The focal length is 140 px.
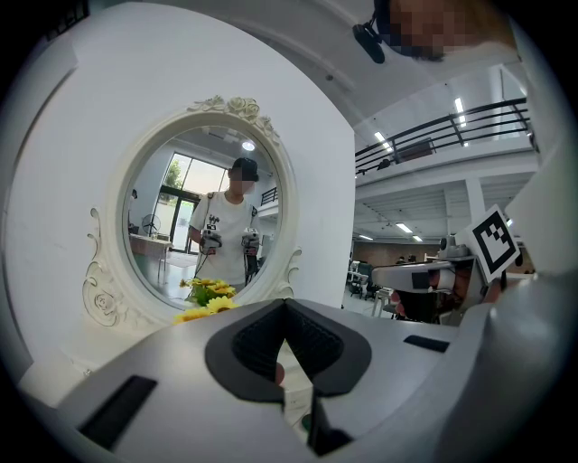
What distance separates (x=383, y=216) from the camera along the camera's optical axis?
366.9 centimetres

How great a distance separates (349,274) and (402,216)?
9.305 feet

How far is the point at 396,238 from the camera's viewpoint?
15.136 feet

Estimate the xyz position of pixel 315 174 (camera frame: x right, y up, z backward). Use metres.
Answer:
(0.126, 0.237, -0.547)

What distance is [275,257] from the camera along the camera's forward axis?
16.47 inches

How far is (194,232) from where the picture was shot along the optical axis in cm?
32.3

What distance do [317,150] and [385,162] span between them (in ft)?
9.673

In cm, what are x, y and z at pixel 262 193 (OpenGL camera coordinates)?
(-7.5, 12.1, -42.3)

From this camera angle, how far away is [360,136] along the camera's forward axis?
3724 millimetres

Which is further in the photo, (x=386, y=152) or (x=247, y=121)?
(x=386, y=152)

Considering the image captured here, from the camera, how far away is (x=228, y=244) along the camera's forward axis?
0.373m

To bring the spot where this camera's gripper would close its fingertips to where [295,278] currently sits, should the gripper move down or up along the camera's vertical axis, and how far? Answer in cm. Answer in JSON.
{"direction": "down", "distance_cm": 12.2}

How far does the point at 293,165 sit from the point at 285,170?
0.084 meters

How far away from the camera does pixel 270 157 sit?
1.370 feet

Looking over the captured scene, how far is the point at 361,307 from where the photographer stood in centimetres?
316.9

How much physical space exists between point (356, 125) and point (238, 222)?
5.122m

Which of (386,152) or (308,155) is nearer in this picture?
(308,155)

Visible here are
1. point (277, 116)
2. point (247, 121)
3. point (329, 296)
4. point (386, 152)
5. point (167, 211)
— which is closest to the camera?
point (167, 211)

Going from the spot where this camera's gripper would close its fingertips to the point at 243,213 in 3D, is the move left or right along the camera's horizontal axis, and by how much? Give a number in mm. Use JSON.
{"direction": "left", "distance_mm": 135}

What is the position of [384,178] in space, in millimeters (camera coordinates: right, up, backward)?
(1847, 983, -2140)

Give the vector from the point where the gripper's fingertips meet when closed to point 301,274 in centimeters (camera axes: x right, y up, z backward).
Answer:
(4.9, -11.1, -38.6)

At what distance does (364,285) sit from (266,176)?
5.194 meters

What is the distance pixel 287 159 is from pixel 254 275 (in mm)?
391

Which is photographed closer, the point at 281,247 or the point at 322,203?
the point at 281,247

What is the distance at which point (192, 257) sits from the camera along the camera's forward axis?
0.321 meters

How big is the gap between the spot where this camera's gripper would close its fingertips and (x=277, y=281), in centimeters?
31.8

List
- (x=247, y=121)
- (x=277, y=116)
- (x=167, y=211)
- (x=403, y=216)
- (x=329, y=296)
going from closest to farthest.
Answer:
(x=167, y=211)
(x=247, y=121)
(x=277, y=116)
(x=329, y=296)
(x=403, y=216)
